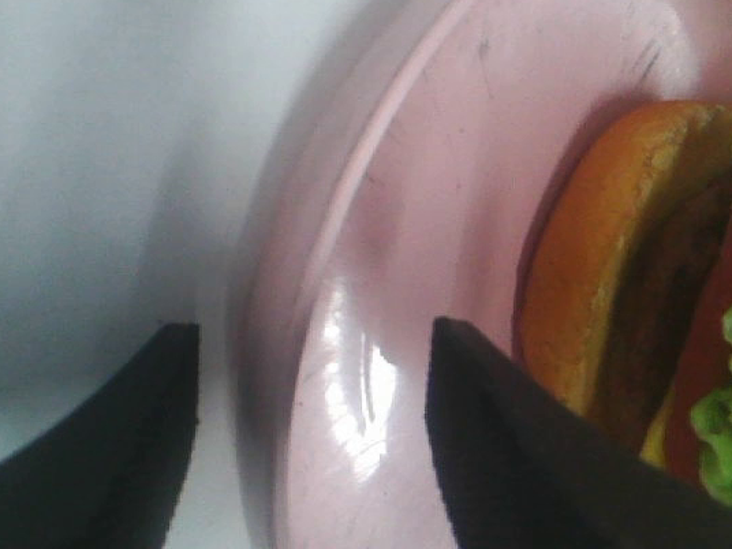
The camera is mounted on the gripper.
(1) How should the TCP move vertically in its camera image, up or down, to point straight at the round pink plate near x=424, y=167?
(a) up (b) down
Solution: (a) up
(2) How much space is there between your fingertips and the burger?
(a) 42 millimeters (b) 59 millimeters (c) 85 millimeters
Solution: (c) 85 millimeters
(3) Could you estimate how far the round pink plate is from the camera?
(a) 35 millimeters (b) 154 millimeters (c) 73 millimeters
Solution: (b) 154 millimeters
(4) Relative to the hand, does the round pink plate fall on the left or right?
(a) right (b) left
Solution: (a) right
